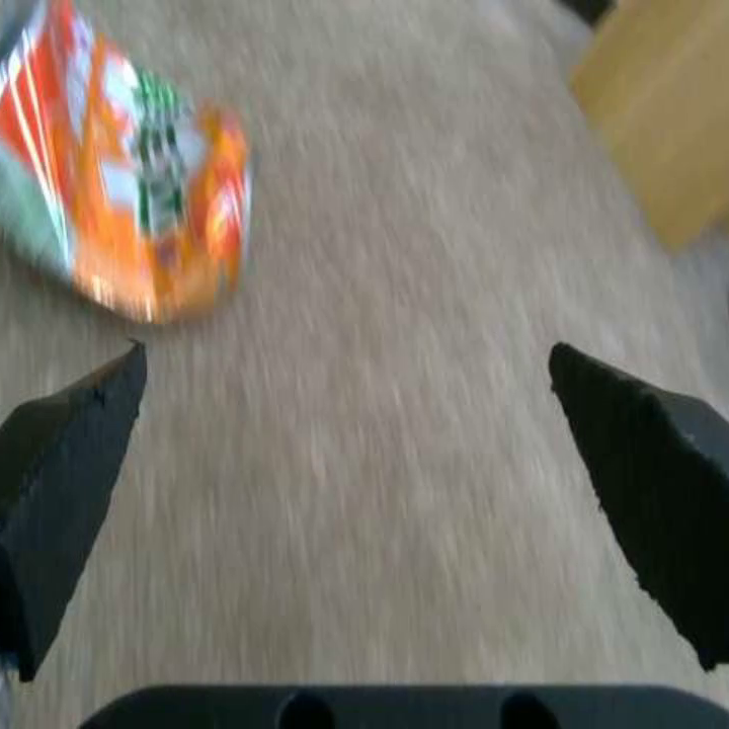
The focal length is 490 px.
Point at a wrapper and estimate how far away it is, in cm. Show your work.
Pixel: (113, 180)
Edge pixels: (43, 269), (170, 83)
Span in the image = sqrt((170 - 43)**2 + (269 - 83)**2) = 225 px
Actual span ~ 8.8 cm
Depth = focal length * actual span / span in the image = 490 * 8.8 / 225 = 19.2 cm
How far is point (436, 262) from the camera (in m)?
0.331
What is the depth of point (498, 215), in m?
0.409
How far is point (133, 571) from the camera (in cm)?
16.5
